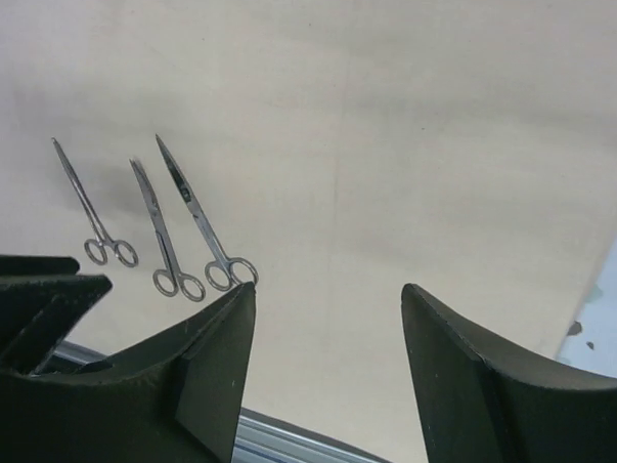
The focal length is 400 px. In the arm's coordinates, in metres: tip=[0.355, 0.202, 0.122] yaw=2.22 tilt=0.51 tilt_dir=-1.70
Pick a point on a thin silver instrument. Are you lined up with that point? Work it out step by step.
Thin silver instrument: pixel (124, 251)
Spot straight below the gripper: (399, 187)
Error right in the picture ≈ -0.253 m
Error up in the picture ≈ -0.102 m
Picture right, in the arm's axes = (cos(yaw), sin(yaw)) = (cos(2.22), sin(2.22)) = (-0.605, 0.797)
Picture up, in the arm's axes = (-sin(yaw), cos(yaw)) = (-0.797, -0.605)
Move = error right * picture right + error up * picture up = -0.253 * (-0.605, 0.797) + (-0.102) * (-0.797, -0.605) = (0.234, -0.140) m
New position = tip + move = (0.355, 0.202) + (0.234, -0.140) = (0.589, 0.062) m
Length of the move = sqrt(0.234^2 + (-0.140)^2) = 0.273 m
Lined up (within 0.02 m)? 0.273 >= 0.02, so no
